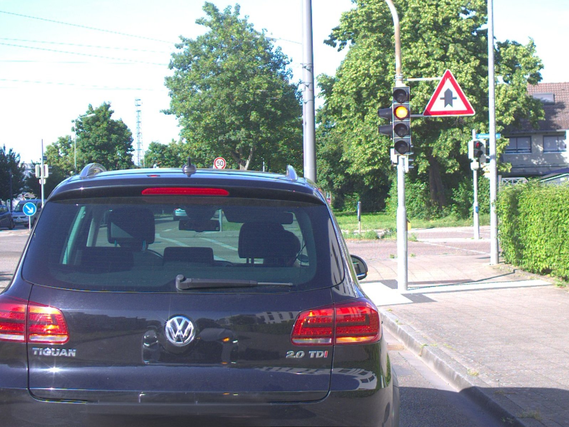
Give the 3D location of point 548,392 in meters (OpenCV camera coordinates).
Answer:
(1.97, 1.32, 9.14)

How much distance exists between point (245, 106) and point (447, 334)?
54.8 m

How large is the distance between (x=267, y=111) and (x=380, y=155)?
733 inches

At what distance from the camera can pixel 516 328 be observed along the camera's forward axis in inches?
524

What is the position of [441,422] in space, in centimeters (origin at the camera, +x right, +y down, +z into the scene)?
(110, 146, 860)

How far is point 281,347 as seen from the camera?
184 inches

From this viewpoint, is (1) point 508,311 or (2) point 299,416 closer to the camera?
(2) point 299,416

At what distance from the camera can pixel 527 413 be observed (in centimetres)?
836

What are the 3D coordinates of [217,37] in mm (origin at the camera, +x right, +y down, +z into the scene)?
(-3818, -9908, 69183)

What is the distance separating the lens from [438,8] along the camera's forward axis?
49220 millimetres

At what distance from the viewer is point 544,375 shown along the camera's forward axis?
9.94 meters

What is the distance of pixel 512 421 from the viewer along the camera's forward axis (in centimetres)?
822

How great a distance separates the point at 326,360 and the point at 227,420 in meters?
0.46

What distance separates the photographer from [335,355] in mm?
4760

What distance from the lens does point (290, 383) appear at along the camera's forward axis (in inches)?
186

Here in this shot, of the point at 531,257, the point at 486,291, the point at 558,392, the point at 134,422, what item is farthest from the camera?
the point at 531,257

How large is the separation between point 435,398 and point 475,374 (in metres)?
0.55

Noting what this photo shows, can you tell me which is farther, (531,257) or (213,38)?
(213,38)

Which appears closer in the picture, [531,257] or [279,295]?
[279,295]

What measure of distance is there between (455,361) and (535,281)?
9.49 meters

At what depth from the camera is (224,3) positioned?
222 ft

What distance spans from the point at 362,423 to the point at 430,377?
6.31m

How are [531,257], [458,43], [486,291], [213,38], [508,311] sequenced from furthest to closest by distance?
1. [213,38]
2. [458,43]
3. [531,257]
4. [486,291]
5. [508,311]
